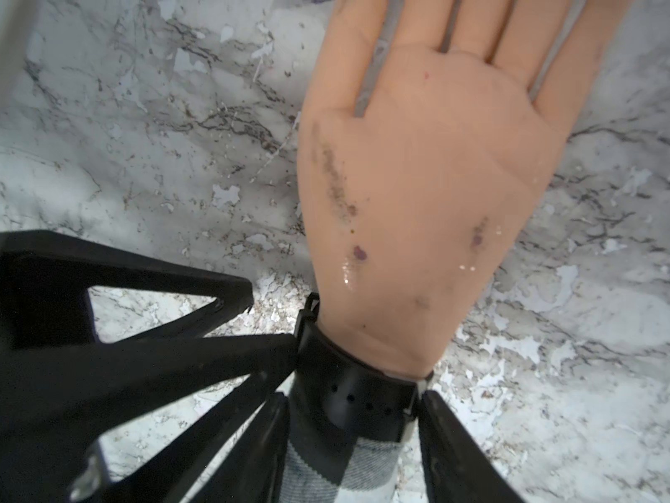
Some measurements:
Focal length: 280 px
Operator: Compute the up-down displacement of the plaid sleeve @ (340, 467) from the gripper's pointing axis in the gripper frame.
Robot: 0.020 meters down.
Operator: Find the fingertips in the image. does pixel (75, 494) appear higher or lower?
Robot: Lower.
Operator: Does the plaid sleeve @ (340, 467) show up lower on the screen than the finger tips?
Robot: Yes.
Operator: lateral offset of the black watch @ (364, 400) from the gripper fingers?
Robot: 0.006 meters right.
